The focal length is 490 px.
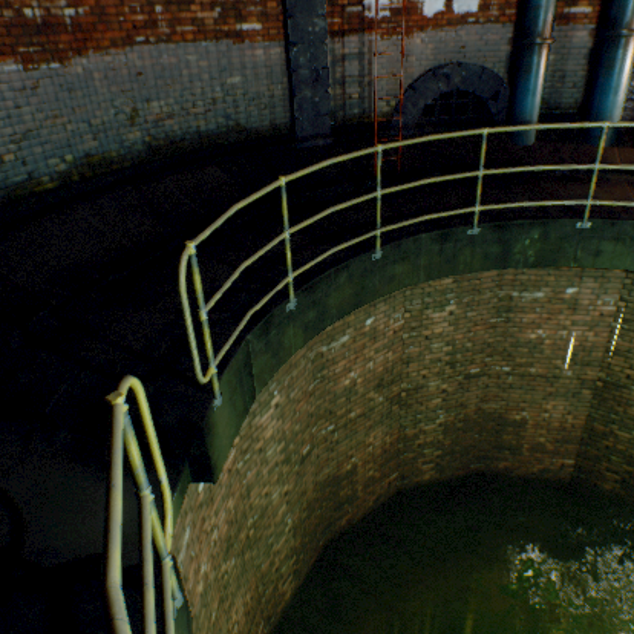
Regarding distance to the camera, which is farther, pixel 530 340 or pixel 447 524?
pixel 447 524

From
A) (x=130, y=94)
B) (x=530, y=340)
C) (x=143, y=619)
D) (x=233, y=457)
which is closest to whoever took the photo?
(x=143, y=619)

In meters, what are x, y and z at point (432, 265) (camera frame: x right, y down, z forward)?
(1.51, -0.69, 6.33)

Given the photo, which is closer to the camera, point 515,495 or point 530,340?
point 530,340

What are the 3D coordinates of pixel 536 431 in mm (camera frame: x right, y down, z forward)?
(3735, 1888, 8567)

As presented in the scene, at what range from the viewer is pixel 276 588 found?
7069 millimetres

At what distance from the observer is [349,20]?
7.61 meters

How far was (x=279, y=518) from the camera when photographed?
6.59 meters

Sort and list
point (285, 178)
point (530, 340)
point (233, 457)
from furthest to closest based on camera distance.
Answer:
1. point (530, 340)
2. point (233, 457)
3. point (285, 178)

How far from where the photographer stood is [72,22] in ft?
18.2

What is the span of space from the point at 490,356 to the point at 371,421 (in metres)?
2.16

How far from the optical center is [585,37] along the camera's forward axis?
25.7 feet

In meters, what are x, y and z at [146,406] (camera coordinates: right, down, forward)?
(-0.77, 0.39, 2.26)

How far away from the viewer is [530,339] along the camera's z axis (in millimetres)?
7603

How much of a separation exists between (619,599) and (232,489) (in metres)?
8.69

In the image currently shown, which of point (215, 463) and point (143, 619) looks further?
point (215, 463)

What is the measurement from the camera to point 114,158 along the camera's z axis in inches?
258

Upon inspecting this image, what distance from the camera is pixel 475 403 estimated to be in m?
8.34

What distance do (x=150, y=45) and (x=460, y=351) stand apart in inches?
248

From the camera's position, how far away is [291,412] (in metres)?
6.13

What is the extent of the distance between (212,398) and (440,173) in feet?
19.0

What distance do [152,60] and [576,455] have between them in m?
9.23

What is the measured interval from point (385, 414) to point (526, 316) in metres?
2.61
